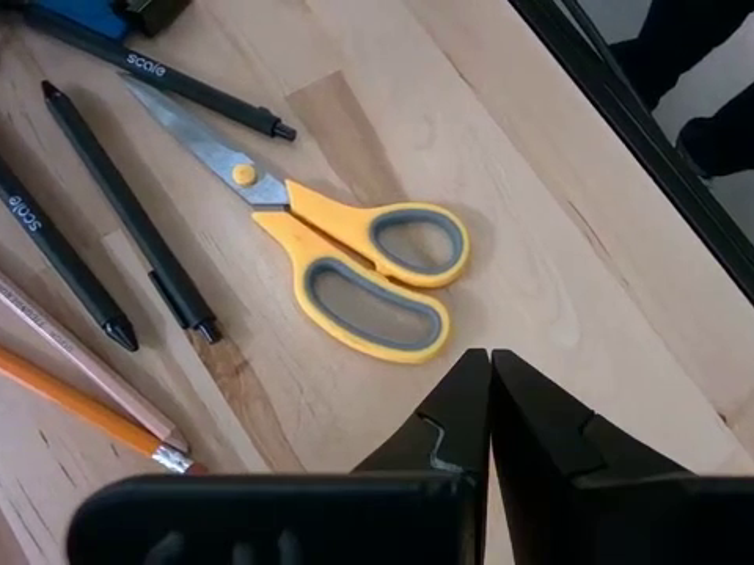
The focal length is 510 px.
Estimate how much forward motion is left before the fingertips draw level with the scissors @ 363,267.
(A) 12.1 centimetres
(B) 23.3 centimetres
A
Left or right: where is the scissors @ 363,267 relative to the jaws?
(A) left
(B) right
A
